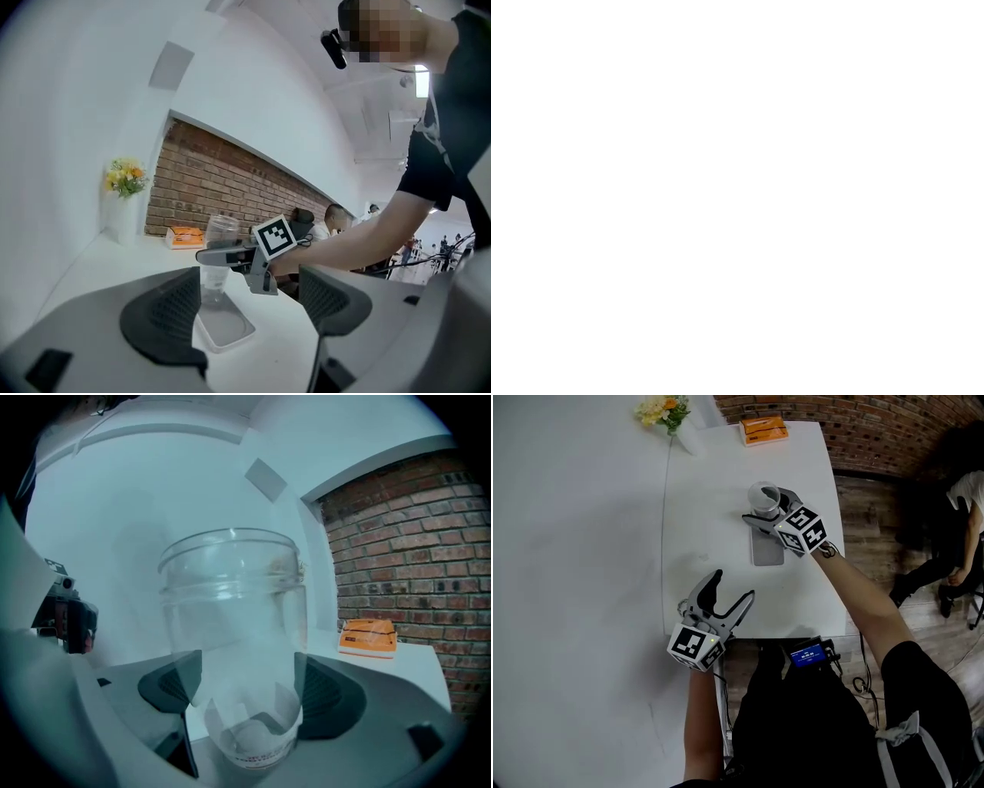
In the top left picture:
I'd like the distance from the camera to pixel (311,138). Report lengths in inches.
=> roughly 55.5 in
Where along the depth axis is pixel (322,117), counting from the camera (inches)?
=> roughly 62.6 in
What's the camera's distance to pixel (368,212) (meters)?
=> roughly 3.421 m
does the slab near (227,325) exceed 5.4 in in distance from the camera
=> yes
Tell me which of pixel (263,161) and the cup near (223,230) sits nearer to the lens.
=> the cup near (223,230)
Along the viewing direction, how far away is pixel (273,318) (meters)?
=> roughly 0.231 m
